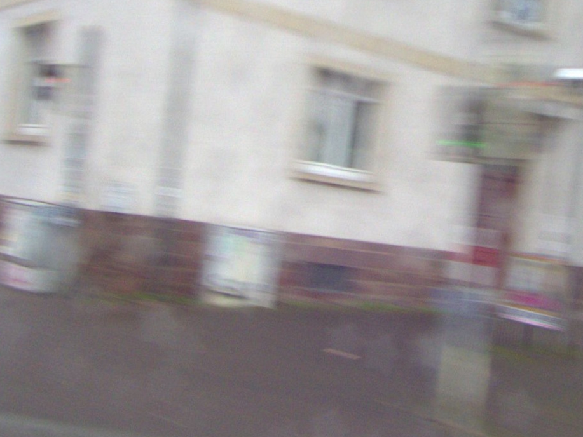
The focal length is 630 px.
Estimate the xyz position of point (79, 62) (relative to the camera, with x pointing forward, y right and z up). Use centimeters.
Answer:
(870, -274, 196)

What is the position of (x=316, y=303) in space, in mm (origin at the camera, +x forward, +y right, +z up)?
(9385, 392, -1232)

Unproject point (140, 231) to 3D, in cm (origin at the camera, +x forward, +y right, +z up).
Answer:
(845, -192, -17)

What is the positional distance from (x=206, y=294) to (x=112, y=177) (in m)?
1.92

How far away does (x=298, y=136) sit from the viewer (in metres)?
9.28

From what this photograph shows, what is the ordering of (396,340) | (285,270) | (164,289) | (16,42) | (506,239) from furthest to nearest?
(506,239), (16,42), (285,270), (164,289), (396,340)

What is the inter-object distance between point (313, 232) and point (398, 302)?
6.01ft

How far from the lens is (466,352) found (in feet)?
16.7

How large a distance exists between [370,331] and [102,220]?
145 inches

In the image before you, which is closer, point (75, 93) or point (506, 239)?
point (75, 93)

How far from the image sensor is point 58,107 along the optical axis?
8.15 meters

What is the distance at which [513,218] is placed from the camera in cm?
1144

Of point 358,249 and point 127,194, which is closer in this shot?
point 127,194

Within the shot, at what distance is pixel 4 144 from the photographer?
10.2 m

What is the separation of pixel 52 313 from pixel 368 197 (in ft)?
15.5

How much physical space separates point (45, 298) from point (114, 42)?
3.17m

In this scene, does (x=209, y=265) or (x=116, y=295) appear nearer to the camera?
(x=116, y=295)

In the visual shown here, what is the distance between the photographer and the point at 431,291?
10150mm

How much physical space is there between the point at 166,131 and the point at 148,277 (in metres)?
1.86

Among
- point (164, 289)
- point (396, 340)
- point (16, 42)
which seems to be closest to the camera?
point (396, 340)

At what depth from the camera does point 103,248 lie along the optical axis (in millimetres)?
8267

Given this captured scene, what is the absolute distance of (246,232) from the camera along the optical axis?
866 centimetres

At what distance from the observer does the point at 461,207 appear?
1032 cm
